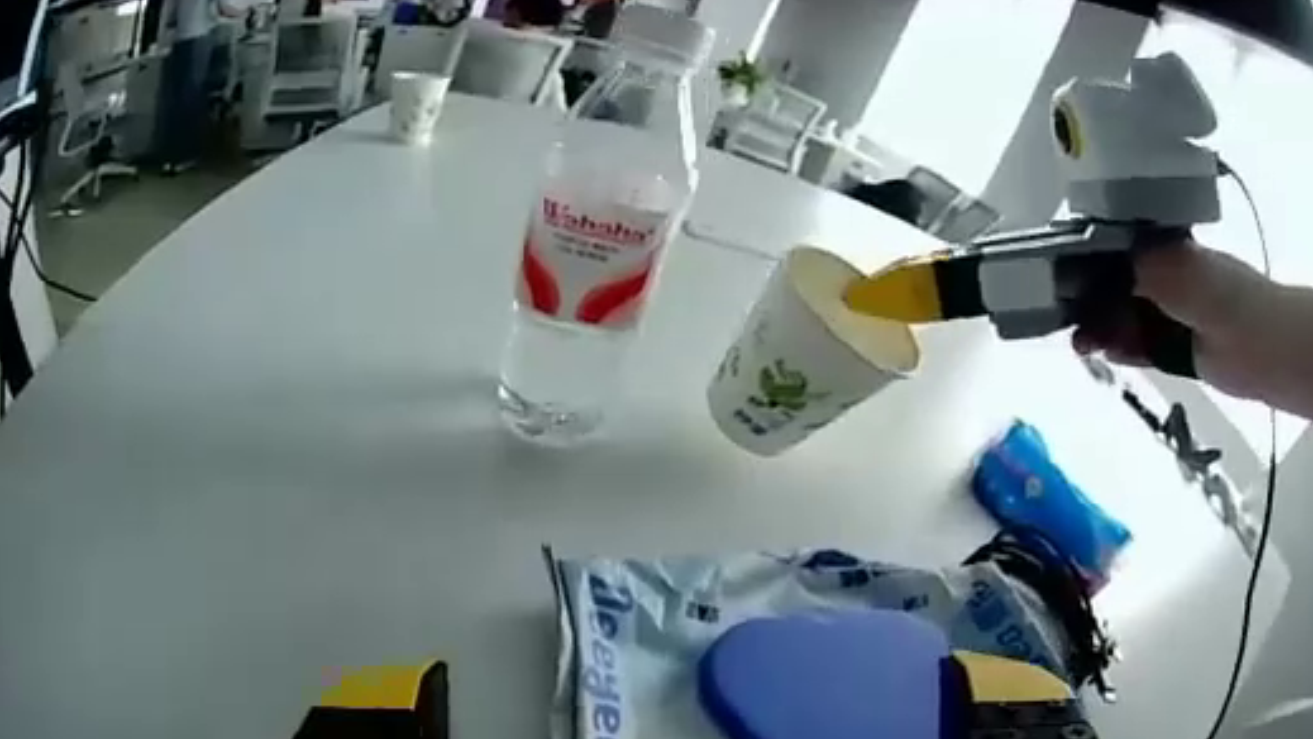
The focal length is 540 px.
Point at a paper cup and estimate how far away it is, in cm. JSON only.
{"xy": [808, 358], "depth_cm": 20.4}
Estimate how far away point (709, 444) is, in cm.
26.6
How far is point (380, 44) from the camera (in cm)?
281.8
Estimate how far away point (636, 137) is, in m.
0.15
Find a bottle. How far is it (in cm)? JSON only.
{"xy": [610, 206], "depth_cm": 16.0}
